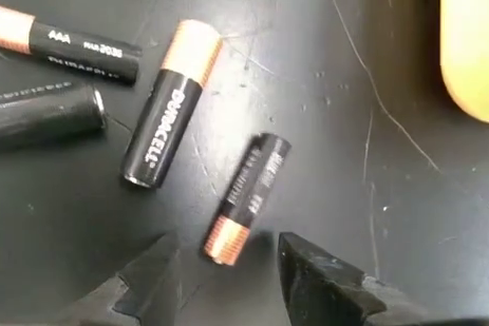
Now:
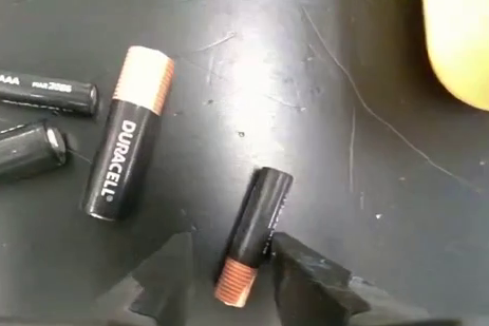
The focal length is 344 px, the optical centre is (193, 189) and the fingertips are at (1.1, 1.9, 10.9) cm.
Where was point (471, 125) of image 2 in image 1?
[471, 135]
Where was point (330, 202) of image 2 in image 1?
[342, 194]
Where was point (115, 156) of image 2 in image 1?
[162, 124]
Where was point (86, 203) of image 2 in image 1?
[126, 167]
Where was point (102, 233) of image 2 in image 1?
[134, 201]
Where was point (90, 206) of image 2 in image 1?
[130, 171]
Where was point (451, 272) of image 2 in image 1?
[439, 265]
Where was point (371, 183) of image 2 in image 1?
[379, 180]
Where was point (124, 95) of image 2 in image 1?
[173, 66]
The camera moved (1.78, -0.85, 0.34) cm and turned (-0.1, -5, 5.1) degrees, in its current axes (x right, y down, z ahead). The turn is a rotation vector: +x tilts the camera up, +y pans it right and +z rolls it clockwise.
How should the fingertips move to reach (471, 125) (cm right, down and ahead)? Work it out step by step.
In image 1: (471, 135)
Lens distortion: small
Without the rotation = (471, 135) rotated by (0.1, 5, -5.1) degrees = (518, 102)
Parallax in x = 518 - 471 = 47 px
Pixels from centre = 518 - 193 = 325 px
Depth = (focal length × move right - pixels from centre × move ahead) / parallax = (344 × 1.78 - 325 × 0.34) / 47 = (612.32 - 110.5) / 47 = 501.82 / 47 = 10.7 cm
Right of the camera ≈ 8.8 cm
Down from the camera ≈ -2.0 cm
Offset = (right, down, depth) - fingertips = (8.8, -2.0, 10.7) - (1.1, 1.9, 10.9) = (7.7, -3.9, -0.2) cm
Between the fingers? no
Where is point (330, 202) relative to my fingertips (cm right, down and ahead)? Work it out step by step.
In image 1: (342, 194)
Lens distortion: small
Without the rotation = (342, 194) rotated by (0.1, 5, -5.1) degrees = (379, 178)
Parallax in x = 379 - 330 = 49 px
Pixels from centre = 379 - 193 = 186 px
Depth = (focal length × move right - pixels from centre × move ahead) / parallax = (344 × 1.78 - 186 × 0.34) / 49 = (612.32 - 63.24) / 49 = 549.08 / 49 = 11.2 cm
Right of the camera = (x - centre x) × depth / focal length = (330 - 193) × 11.2 / 344 = 4.5 cm
Down from the camera = (y - centre y) × depth / focal length = (202 - 189) × 11.2 / 344 = 0.4 cm
Offset = (right, down, depth) - fingertips = (4.5, 0.4, 11.2) - (1.1, 1.9, 10.9) = (3.4, -1.5, 0.3) cm
Between the fingers? maybe
